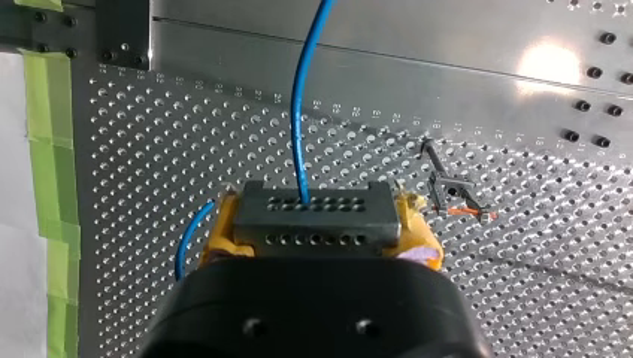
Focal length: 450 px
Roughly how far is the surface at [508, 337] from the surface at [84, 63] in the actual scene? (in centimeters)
55.2
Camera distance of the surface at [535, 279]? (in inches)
19.3
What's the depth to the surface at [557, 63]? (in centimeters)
41.0
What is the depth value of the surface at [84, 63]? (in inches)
17.9
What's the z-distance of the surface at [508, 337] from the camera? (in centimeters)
52.0
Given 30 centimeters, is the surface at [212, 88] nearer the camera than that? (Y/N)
N
